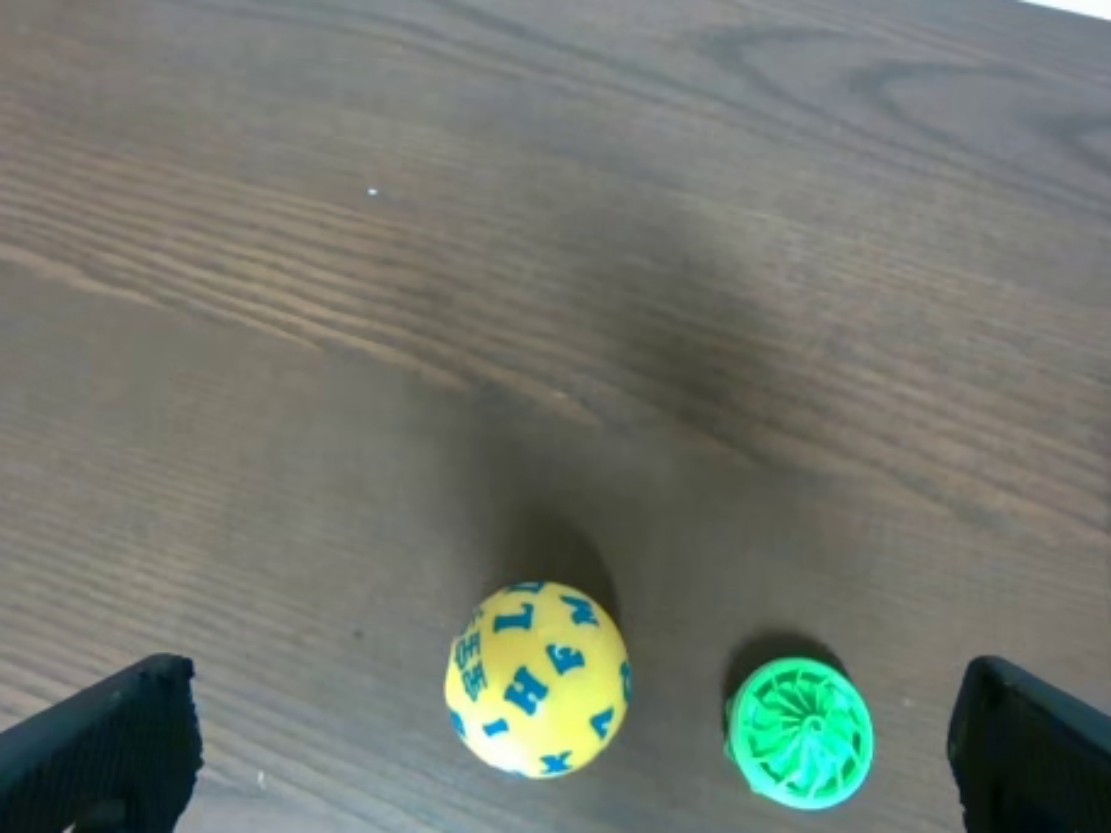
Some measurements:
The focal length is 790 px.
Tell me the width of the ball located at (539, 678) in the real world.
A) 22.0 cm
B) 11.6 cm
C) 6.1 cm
C
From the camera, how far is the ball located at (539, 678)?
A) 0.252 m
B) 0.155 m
A
